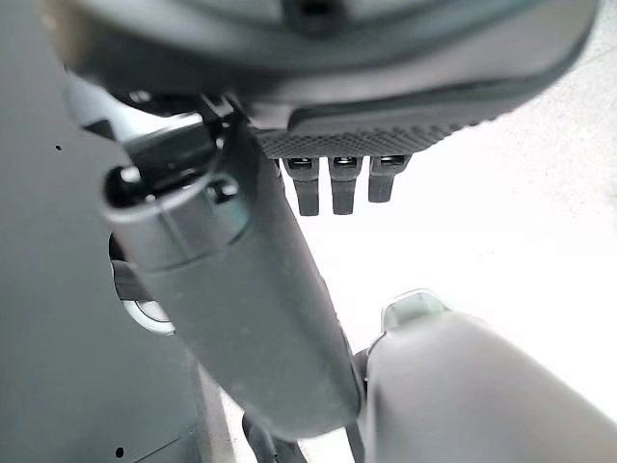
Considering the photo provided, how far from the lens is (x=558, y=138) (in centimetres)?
52.3

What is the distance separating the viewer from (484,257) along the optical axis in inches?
20.46

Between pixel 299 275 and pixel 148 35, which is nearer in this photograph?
pixel 148 35

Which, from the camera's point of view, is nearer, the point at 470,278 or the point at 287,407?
the point at 287,407

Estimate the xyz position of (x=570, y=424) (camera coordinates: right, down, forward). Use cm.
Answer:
(13.0, 9.3, 14.2)

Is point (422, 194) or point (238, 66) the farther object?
point (422, 194)

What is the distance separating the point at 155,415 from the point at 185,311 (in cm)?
48.0

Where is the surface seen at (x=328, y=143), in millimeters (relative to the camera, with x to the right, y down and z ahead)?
(6, -27, 82)

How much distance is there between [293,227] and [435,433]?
0.13 meters

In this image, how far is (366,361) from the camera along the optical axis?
170 mm

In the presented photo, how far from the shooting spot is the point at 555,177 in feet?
1.68

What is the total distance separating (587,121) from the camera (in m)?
0.52

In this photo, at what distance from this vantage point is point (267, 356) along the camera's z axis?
7.0cm

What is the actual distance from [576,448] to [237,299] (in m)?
0.18

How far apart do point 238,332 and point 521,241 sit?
589mm

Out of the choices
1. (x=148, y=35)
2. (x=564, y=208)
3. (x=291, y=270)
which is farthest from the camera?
(x=564, y=208)

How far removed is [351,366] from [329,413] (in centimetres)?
1.5

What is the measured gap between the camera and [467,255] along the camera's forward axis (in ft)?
1.73

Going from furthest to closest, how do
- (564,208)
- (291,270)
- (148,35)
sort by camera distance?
(564,208) > (291,270) > (148,35)

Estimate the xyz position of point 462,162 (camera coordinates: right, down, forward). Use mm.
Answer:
(295, -144, 558)

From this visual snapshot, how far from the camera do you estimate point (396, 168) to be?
5.16 inches

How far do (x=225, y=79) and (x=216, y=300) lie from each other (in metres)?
0.04

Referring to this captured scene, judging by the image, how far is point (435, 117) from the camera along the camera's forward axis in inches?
2.54
